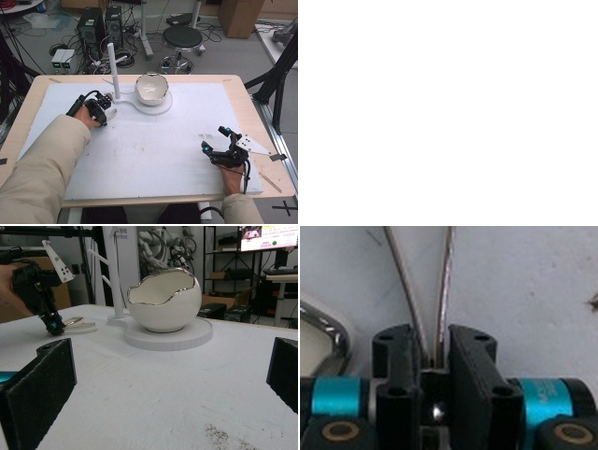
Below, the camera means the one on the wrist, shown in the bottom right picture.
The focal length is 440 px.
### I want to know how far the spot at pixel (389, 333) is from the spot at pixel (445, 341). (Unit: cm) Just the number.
1.9

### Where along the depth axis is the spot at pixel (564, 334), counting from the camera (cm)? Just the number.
11.2

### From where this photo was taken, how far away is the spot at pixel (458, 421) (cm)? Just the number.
8.5

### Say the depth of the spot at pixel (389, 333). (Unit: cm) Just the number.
9.1

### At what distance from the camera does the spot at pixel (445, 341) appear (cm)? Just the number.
10.6

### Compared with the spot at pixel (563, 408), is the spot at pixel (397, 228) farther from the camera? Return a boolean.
true

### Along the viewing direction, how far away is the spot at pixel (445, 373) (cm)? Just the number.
8.9

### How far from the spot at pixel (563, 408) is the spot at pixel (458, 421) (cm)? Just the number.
1.9

